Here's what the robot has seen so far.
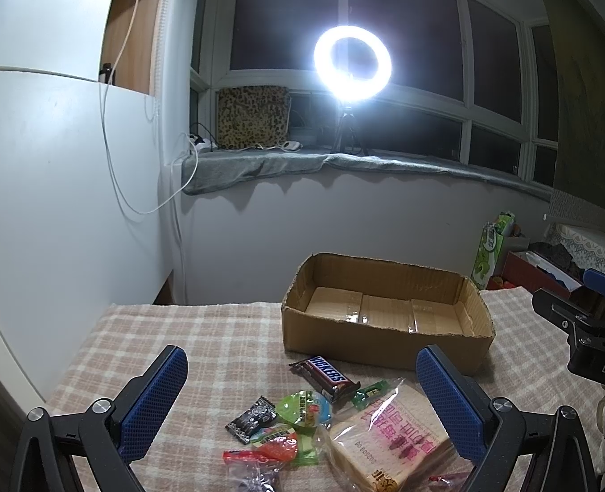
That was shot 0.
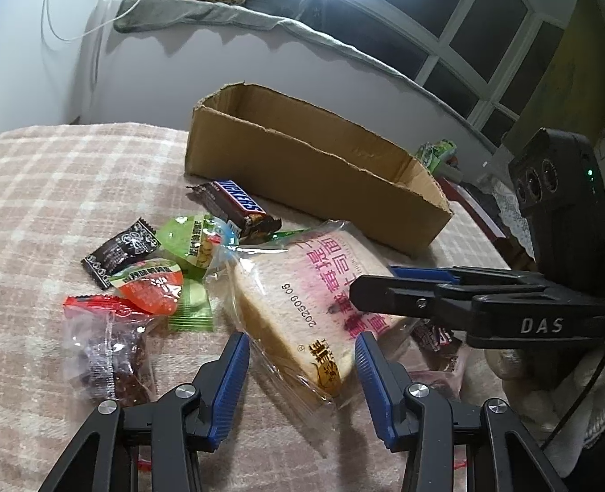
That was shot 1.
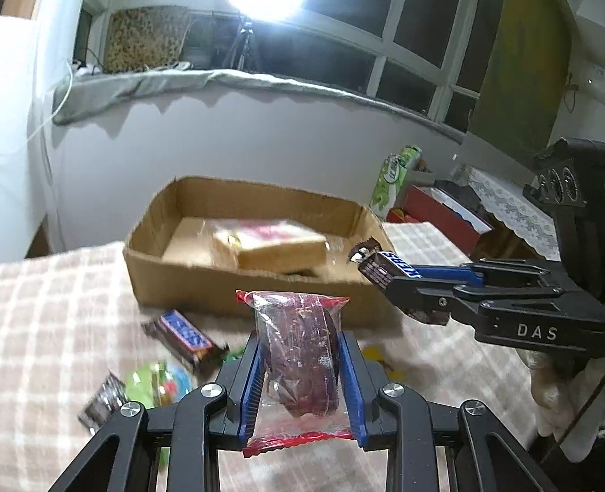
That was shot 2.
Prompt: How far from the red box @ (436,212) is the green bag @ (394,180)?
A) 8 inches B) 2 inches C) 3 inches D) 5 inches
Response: A

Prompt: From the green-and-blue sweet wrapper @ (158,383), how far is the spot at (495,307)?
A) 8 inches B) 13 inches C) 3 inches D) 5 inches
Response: A

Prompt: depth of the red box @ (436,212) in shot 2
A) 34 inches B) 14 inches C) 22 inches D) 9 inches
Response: A

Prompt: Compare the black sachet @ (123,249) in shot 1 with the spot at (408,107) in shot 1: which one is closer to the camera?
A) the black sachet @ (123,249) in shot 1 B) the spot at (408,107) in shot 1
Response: A

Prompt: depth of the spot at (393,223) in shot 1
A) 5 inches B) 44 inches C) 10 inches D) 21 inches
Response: C

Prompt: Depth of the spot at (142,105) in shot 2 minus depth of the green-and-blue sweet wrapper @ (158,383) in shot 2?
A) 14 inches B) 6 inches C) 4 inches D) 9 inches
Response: A

